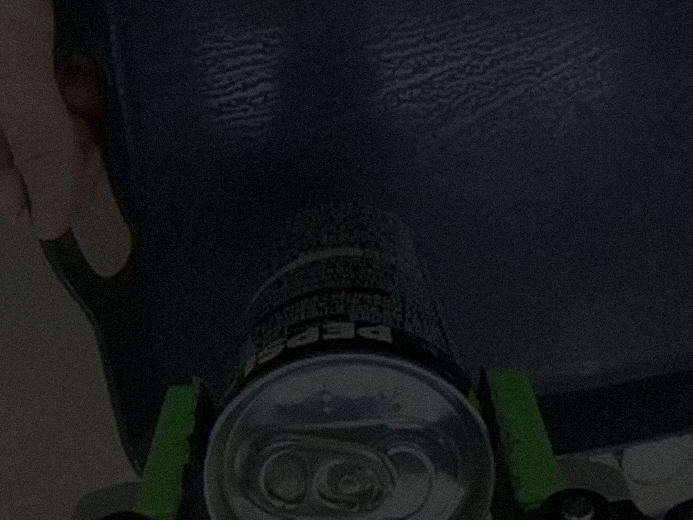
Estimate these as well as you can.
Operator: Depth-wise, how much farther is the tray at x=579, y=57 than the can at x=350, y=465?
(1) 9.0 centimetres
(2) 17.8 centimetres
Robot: (2) 17.8 centimetres
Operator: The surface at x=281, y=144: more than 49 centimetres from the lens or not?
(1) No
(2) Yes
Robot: (1) No
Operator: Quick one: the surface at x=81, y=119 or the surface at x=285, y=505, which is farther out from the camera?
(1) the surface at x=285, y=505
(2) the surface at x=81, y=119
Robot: (2) the surface at x=81, y=119
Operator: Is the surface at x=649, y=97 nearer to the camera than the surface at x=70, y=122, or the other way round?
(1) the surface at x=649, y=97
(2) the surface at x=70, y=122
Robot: (2) the surface at x=70, y=122
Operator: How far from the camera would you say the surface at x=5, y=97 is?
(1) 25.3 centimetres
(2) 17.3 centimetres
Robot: (1) 25.3 centimetres
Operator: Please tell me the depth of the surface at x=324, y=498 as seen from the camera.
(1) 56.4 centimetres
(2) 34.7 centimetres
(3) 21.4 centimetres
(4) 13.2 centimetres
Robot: (4) 13.2 centimetres
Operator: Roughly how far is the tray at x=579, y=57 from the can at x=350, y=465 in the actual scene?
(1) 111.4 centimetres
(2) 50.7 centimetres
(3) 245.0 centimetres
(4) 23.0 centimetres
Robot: (4) 23.0 centimetres
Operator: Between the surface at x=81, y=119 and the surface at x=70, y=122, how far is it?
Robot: 1.2 centimetres
